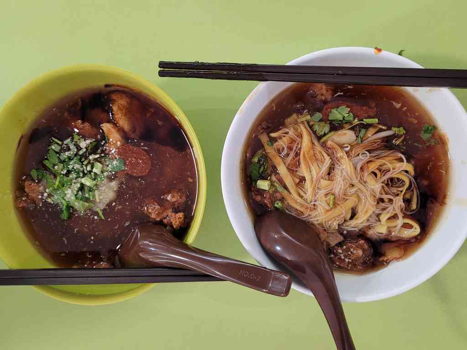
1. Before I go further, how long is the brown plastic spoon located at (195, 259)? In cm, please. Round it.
13
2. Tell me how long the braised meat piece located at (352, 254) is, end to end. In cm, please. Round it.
4
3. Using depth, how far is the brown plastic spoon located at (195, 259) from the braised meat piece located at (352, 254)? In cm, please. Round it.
13
